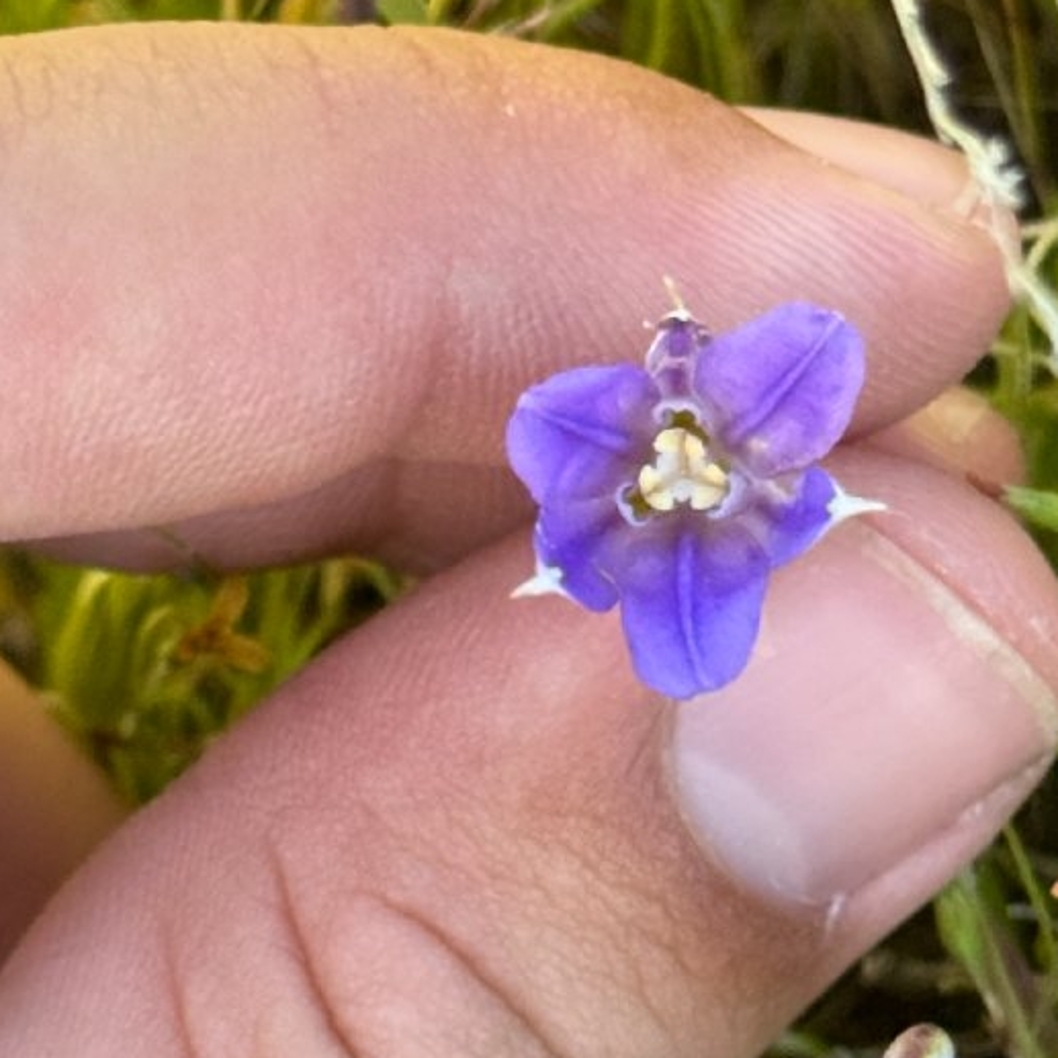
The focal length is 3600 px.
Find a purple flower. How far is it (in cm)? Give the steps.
Position in the image: (690, 481)
Edge pixels: (602, 608), (809, 303)
Apparent span = sqrt((809 - 602)**2 + (608 - 303)**2) = 369 px
Physical span ~ 1.5 cm
Distance from the camera = focal length * physical span / apparent span = 3600 * 1.5 / 369 = 14.6 cm
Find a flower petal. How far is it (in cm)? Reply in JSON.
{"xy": [690, 598], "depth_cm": 14.6}
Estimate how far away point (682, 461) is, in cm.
15.1
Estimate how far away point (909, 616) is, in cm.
15.6
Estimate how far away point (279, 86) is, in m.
0.158
